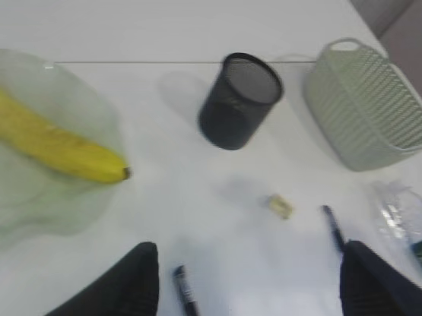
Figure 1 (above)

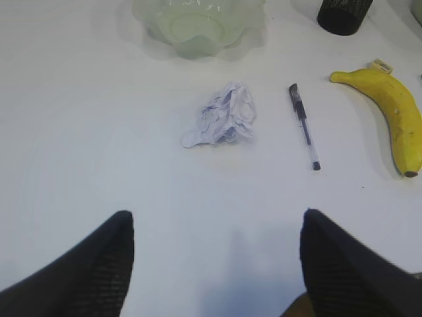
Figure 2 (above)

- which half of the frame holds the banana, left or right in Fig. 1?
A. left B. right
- A
